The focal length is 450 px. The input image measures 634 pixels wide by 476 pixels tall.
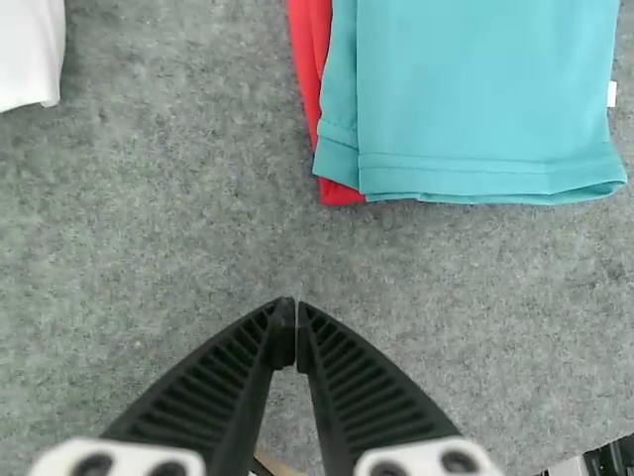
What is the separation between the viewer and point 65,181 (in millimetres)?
213

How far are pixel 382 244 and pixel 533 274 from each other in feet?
0.317

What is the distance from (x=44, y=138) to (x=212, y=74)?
8.5cm

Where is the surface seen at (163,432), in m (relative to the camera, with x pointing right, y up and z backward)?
(-0.029, -0.035, -0.080)

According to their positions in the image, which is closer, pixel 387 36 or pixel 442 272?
pixel 387 36

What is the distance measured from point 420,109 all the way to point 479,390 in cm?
16.2

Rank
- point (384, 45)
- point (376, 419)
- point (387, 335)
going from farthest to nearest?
1. point (387, 335)
2. point (384, 45)
3. point (376, 419)

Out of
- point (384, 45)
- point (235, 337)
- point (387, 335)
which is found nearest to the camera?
point (235, 337)

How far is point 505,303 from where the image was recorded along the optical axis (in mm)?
264

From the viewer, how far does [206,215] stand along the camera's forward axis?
0.227 m

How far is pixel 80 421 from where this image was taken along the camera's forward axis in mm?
211

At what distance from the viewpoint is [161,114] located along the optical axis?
0.223 metres

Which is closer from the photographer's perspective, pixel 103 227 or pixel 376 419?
pixel 376 419

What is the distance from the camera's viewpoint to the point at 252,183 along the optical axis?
0.232 m

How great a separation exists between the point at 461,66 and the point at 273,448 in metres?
0.215

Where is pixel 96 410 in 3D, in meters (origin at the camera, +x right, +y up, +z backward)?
(-0.109, -0.082, -0.213)

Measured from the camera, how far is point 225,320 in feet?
0.748

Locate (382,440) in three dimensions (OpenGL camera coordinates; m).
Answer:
(0.010, -0.037, -0.082)

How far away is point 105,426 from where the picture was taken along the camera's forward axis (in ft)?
0.702

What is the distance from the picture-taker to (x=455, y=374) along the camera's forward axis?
0.256 meters

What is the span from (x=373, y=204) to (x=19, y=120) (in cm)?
17.8

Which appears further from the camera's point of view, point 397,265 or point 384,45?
point 397,265

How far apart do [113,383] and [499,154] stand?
0.222 m
